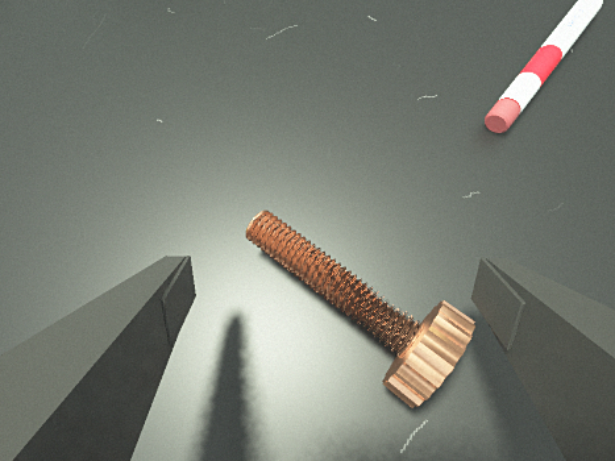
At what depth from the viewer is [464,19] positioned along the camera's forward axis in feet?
0.767

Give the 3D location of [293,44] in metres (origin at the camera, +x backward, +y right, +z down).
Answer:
(-0.231, -0.009, -0.116)

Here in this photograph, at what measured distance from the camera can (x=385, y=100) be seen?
210mm

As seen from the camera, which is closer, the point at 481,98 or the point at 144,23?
the point at 481,98

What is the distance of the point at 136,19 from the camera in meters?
0.248

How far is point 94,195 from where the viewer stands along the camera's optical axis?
0.629ft

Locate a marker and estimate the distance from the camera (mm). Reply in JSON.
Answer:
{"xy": [543, 62], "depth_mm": 199}

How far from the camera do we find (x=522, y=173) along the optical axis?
0.614 feet

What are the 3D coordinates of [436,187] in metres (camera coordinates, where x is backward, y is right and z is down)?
(-0.186, 0.064, -0.021)

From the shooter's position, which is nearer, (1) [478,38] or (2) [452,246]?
(2) [452,246]

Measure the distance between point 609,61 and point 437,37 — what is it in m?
0.094

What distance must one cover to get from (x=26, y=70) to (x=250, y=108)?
152 millimetres

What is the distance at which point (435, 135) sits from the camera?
0.652 feet

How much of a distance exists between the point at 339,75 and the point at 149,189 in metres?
0.126

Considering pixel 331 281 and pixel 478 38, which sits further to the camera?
pixel 478 38

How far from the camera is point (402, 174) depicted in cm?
19.0

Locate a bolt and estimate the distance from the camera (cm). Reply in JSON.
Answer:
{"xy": [360, 302], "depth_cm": 13.9}

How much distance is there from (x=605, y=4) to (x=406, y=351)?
0.254 meters

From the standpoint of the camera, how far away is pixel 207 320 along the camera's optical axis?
162 millimetres
